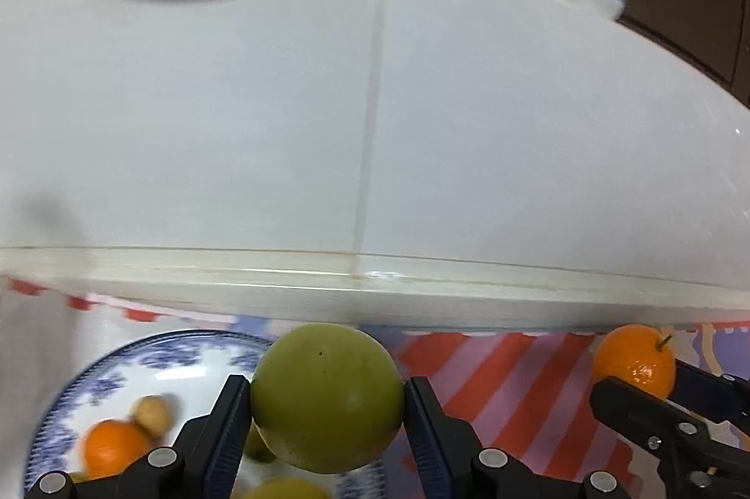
### Suppose you stand behind the camera facing the same way. Which shoulder, right or left, is the patterned cloth at (x=521, y=388) closer to?
right

### Suppose a robot drags the patterned cloth at (x=521, y=388) a little to the left. Relative to the image, is that toward the centre or away from the centre?
toward the centre

